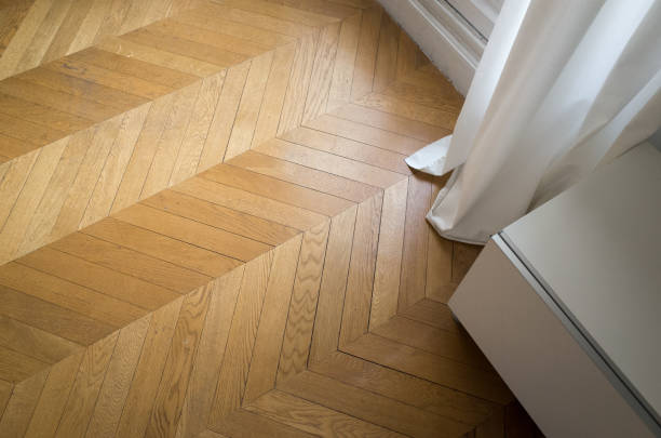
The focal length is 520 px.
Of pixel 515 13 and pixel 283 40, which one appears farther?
pixel 283 40

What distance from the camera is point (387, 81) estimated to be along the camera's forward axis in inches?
70.4

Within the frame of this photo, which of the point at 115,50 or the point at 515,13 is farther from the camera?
the point at 115,50

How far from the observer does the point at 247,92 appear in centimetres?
176

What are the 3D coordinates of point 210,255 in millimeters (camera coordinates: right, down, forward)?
(-342, 104, 1473)

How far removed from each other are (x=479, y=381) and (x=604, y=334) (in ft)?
1.69

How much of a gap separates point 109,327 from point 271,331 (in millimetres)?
426

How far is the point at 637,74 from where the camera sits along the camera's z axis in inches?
37.9

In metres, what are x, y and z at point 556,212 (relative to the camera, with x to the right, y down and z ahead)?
(0.43, -0.01, 0.98)

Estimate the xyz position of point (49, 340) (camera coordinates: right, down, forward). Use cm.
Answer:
(-73, 31, 134)

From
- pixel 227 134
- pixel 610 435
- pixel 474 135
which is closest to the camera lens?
pixel 610 435

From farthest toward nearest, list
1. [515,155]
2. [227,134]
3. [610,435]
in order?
[227,134] > [515,155] > [610,435]

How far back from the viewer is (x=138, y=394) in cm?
129

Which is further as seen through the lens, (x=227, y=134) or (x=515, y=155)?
(x=227, y=134)

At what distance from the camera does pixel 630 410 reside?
2.74 feet

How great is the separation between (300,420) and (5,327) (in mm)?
808

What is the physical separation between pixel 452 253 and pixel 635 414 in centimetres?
71

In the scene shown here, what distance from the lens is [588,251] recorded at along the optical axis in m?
0.94

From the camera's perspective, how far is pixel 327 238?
1.50 meters

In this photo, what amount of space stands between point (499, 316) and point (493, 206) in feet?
1.21

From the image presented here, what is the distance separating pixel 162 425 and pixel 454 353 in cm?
75

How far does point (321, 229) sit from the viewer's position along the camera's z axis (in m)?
1.52

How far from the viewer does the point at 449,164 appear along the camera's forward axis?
4.98 feet
